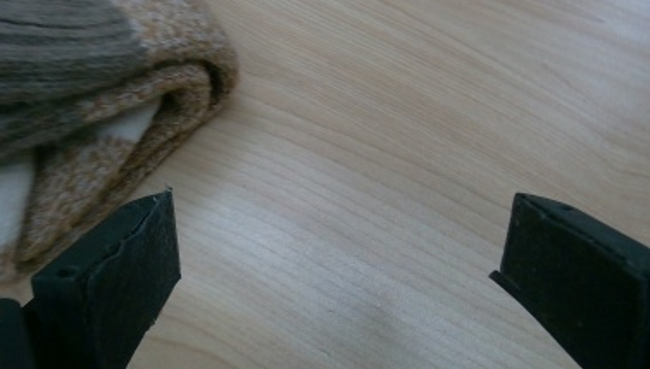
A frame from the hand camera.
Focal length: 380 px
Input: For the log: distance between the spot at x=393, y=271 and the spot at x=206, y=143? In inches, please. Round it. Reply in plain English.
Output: The straight-line distance between the spot at x=393, y=271 and the spot at x=206, y=143 is 4 in.
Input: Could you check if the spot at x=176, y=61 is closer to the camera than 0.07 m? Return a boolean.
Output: False
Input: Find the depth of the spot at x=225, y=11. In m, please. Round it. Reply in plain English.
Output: Looking through the camera, the spot at x=225, y=11 is about 0.21 m away.
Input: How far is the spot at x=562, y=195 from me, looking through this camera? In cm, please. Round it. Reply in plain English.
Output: Along the camera's viewing axis, the spot at x=562, y=195 is 18 cm out.
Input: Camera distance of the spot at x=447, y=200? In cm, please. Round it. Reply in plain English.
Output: The camera is separated from the spot at x=447, y=200 by 17 cm.
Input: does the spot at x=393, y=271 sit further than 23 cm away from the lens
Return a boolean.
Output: False
